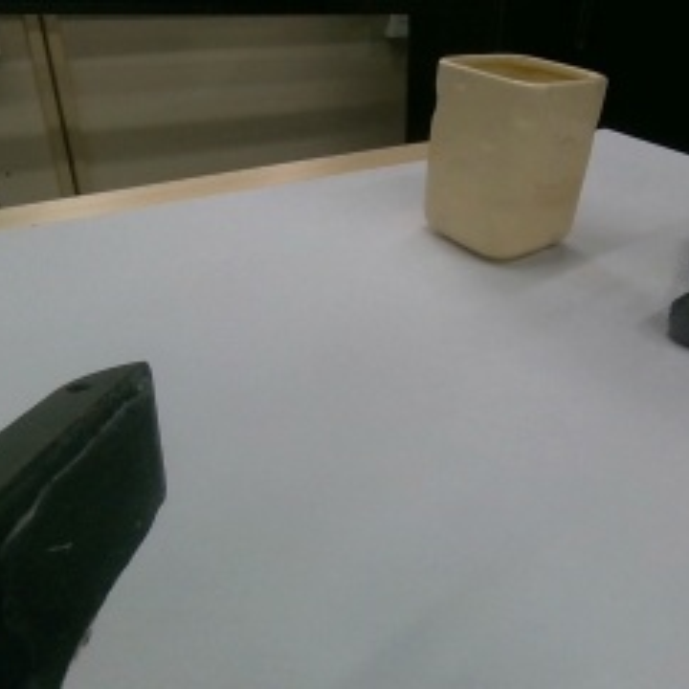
Input: The cup is how far from the camera?
A. 8.0 centimetres B. 34.9 centimetres C. 16.7 centimetres
Output: B
Input: Tell me how wide the cup is.
A. 47.1 centimetres B. 21.4 centimetres C. 9.7 centimetres
Output: C
